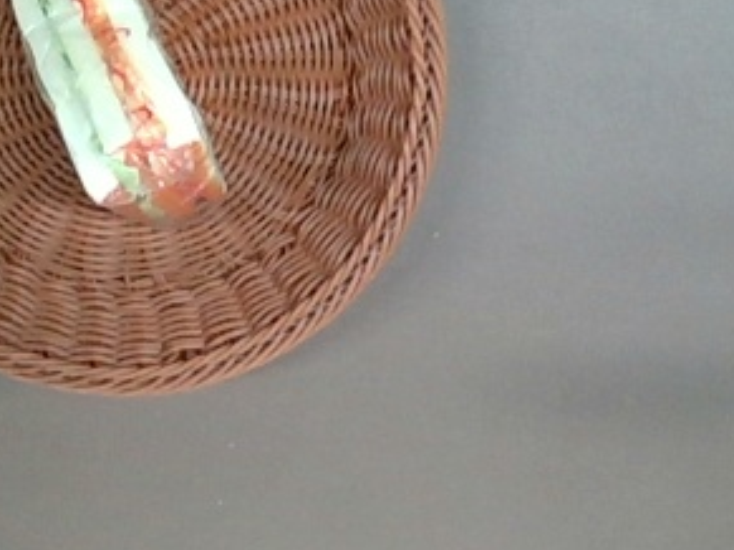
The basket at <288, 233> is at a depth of 49 centimetres.
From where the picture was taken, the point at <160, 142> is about 36 centimetres away.
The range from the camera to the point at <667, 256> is 54 centimetres.
